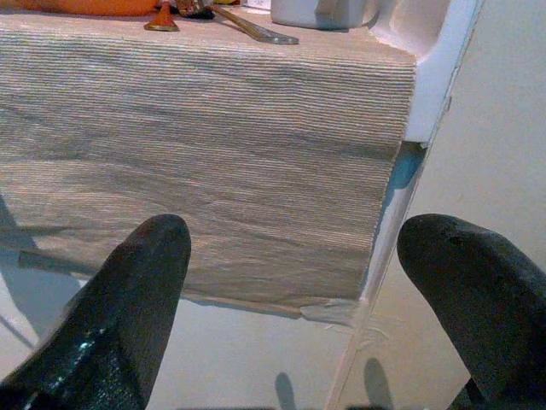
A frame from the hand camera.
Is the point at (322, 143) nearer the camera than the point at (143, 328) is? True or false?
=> False
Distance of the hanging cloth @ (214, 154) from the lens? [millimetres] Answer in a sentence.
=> The camera is 181 millimetres from the hanging cloth @ (214, 154).
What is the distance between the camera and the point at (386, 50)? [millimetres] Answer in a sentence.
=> It's roughly 159 millimetres from the lens.
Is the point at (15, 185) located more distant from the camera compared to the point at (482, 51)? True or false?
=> True
